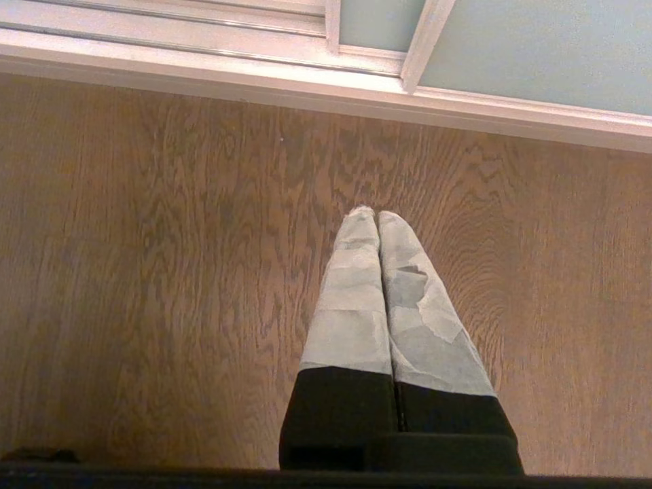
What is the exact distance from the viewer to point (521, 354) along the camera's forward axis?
0.626m

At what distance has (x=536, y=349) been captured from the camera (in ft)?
2.059

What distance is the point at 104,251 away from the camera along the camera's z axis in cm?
61.3

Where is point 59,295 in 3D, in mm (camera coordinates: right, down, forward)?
(-369, 70, 607)

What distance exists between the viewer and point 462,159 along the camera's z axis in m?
0.636

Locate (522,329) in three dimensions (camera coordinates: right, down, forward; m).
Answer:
(0.287, 0.124, 0.628)

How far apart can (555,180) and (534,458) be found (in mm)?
407

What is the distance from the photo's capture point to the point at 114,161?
24.57 inches

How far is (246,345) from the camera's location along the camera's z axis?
60.7 centimetres

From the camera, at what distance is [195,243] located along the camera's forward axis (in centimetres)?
61.7

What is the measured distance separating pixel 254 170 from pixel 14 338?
403 mm

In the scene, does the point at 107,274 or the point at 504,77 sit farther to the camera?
the point at 107,274

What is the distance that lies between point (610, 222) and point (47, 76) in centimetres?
85.2

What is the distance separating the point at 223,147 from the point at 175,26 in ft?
0.537

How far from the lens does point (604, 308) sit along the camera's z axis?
2.087ft

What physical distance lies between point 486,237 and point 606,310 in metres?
0.213

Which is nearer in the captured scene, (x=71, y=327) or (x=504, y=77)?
(x=504, y=77)

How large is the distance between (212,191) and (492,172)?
0.408m

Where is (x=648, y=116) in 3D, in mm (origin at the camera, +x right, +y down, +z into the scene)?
(416, -165, 548)

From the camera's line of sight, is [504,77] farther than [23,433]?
No

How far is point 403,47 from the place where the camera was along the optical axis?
0.530 metres
